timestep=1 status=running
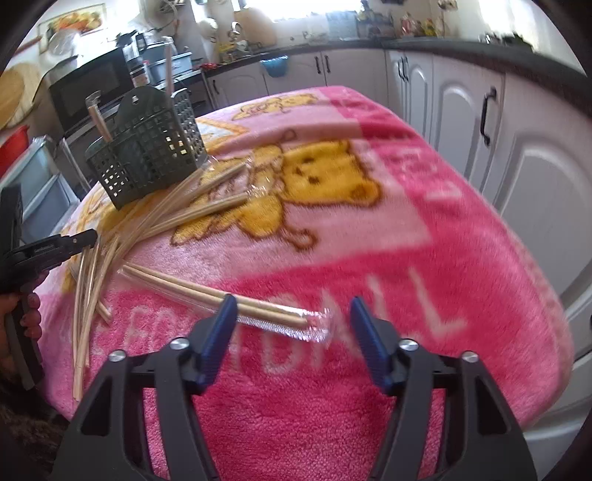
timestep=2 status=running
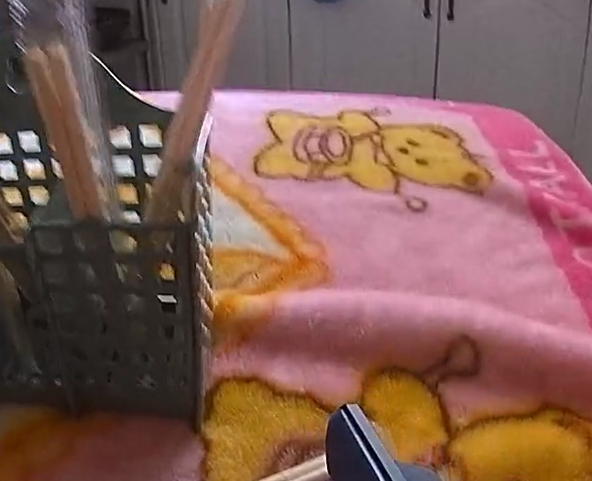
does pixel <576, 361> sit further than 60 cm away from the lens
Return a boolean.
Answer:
False
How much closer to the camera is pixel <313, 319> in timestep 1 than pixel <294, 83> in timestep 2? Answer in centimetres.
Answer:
146.0 cm.
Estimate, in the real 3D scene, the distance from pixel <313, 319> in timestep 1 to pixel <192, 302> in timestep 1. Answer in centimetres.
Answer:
8.5 cm.
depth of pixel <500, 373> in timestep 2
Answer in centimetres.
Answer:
27.4 cm.
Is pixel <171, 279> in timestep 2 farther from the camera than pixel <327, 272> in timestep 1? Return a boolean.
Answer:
True
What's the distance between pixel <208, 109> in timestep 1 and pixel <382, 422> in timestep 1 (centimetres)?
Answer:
182.5 cm.
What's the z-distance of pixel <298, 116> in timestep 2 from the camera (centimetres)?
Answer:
57.9 cm.
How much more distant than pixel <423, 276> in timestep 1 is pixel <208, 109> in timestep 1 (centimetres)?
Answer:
125.8 cm.
